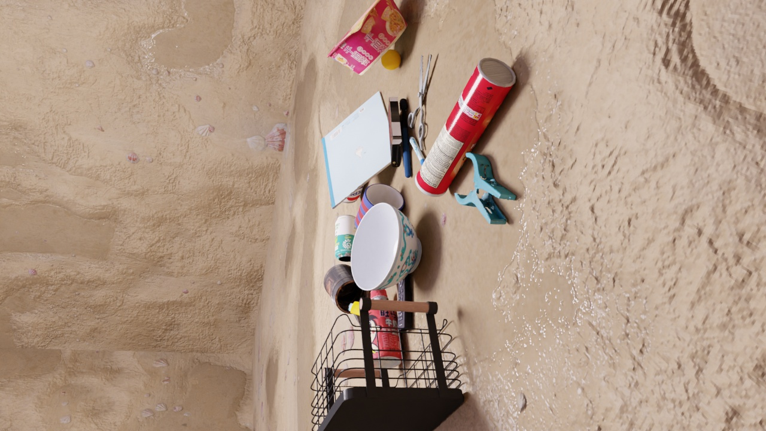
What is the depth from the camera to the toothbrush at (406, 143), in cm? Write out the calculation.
Edges: (403, 98), (408, 178)
True size across the view ~ 14.7 cm
Size in the image = sqrt((408 - 403)**2 + (178 - 98)**2) = 80 px
Focal length ~ 550 px
Distance from the camera = focal length * true size / size in the image = 550 * 14.7 / 80 = 101.1 cm
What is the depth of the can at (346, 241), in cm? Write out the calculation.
Edges: (345, 215), (344, 261)
True size across the view ~ 10.9 cm
Size in the image = sqrt((345 - 344)**2 + (261 - 215)**2) = 46 px
Distance from the camera = focal length * true size / size in the image = 550 * 10.9 / 46 = 130.3 cm
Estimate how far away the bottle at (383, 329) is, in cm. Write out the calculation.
Edges: (380, 289), (388, 368)
True size across the view ~ 13.8 cm
Size in the image = sqrt((388 - 380)**2 + (368 - 289)**2) = 79 px
Distance from the camera = focal length * true size / size in the image = 550 * 13.8 / 79 = 96.1 cm
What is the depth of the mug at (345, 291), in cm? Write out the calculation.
Edges: (330, 267), (353, 302)
True size across the view ~ 8.9 cm
Size in the image = sqrt((353 - 330)**2 + (302 - 267)**2) = 42 px
Distance from the camera = focal length * true size / size in the image = 550 * 8.9 / 42 = 116.5 cm
